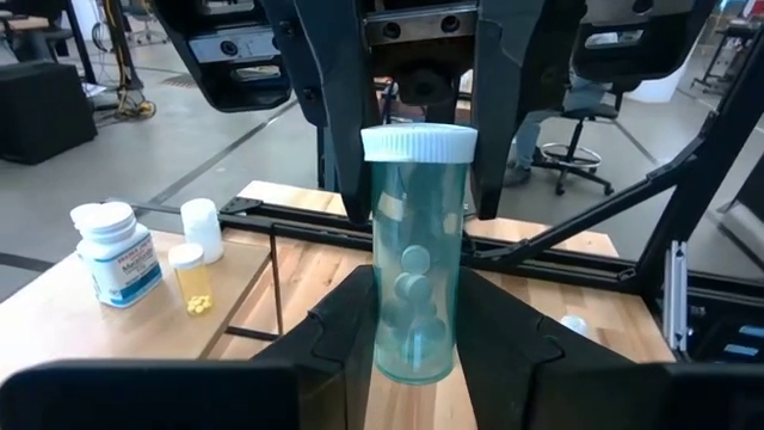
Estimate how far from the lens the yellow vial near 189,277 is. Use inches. 12.9 in
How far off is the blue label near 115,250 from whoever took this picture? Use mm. 321 mm
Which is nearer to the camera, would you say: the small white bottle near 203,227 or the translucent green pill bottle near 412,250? The translucent green pill bottle
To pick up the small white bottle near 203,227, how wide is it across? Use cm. 3.4 cm
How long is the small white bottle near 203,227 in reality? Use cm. 6.7 cm
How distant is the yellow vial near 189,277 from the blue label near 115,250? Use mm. 65 mm
